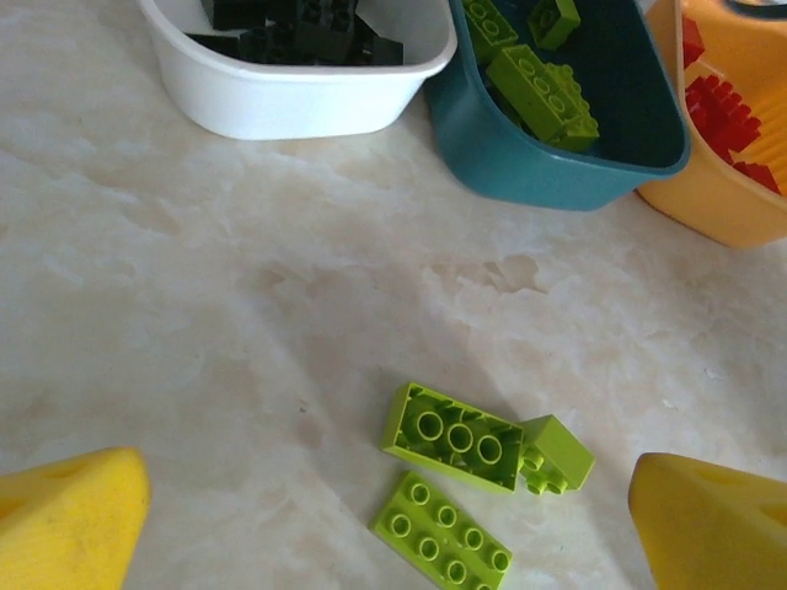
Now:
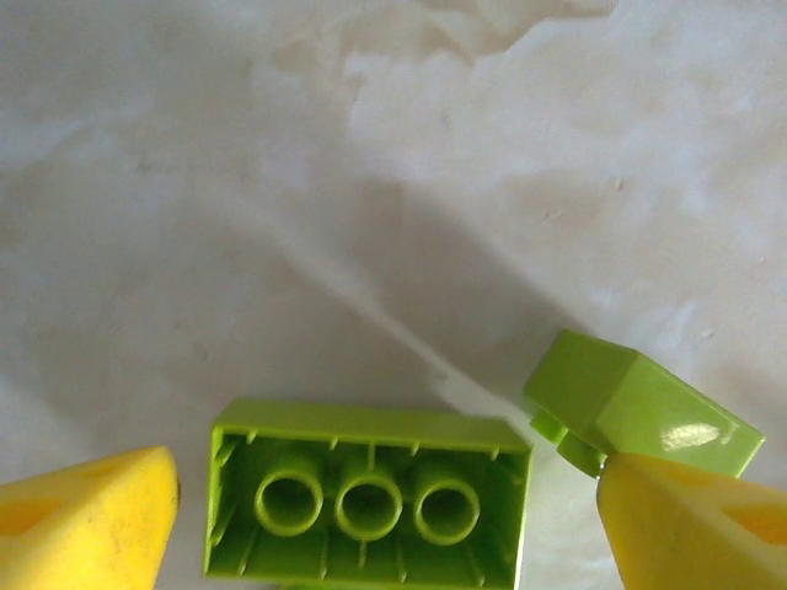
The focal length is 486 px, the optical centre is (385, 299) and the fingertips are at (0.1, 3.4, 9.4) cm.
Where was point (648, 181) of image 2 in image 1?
[559, 356]
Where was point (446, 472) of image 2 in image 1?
[490, 432]
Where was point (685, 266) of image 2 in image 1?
[572, 393]
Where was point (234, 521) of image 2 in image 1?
[405, 429]
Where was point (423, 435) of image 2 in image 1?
[485, 412]
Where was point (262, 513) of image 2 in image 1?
[418, 427]
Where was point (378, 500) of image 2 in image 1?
[463, 437]
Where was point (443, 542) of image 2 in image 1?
[486, 462]
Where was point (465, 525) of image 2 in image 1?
[495, 457]
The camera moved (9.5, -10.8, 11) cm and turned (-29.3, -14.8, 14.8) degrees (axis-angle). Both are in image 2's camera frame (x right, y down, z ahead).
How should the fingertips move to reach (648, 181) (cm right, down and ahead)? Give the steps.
In image 1: (559, 356)
Lens distortion: small
With the camera's turn undone = (559, 356) rotated by (29.3, 14.8, -14.8) degrees = (725, 4)
Shift in y = 4 − 181 = -177 px
Pixels from centre = 4 − 299 = -295 px
Depth = (focal length × move down − pixels from centre × move ahead) / shift = (486 × (-10.8) − (-295) × 11) / (-177) = (-5248.8 − (-3245)) / (-177) = -2003.8 / (-177) = 11.3 cm
Right of the camera = (x − centre x) × depth / focal length = (648 − 385) × 11.3 / 486 = 6.1 cm
Down from the camera = (y − centre y) × depth / focal length = (181 − 299) × 11.3 / 486 = -2.7 cm
Offset = (right, down, depth) − fingertips = (6.1, -2.7, 11.3) − (0.1, 3.4, 9.4) = (6.0, -6.1, 1.9) cm
Between the fingers? no
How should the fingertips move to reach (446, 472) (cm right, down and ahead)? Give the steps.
In image 1: (490, 432)
Lens distortion: small
With the camera's turn undone = (490, 432) rotated by (29.3, 14.8, -14.8) degrees = (636, 126)
Shift in y = 126 − 472 = -346 px
Pixels from centre = 126 − 299 = -173 px
Depth = (focal length × move down − pixels from centre × move ahead) / shift = (486 × (-10.8) − (-173) × 11) / (-346) = (-5248.8 − (-1903)) / (-346) = -3345.8 / (-346) = 9.7 cm
Right of the camera = (x − centre x) × depth / focal length = (446 − 385) × 9.7 / 486 = 1.2 cm
Down from the camera = (y − centre y) × depth / focal length = (472 − 299) × 9.7 / 486 = 3.5 cm
Offset = (right, down, depth) − fingertips = (1.2, 3.5, 9.7) − (0.1, 3.4, 9.4) = (1.1, 0.1, 0.3) cm
Between the fingers? yes
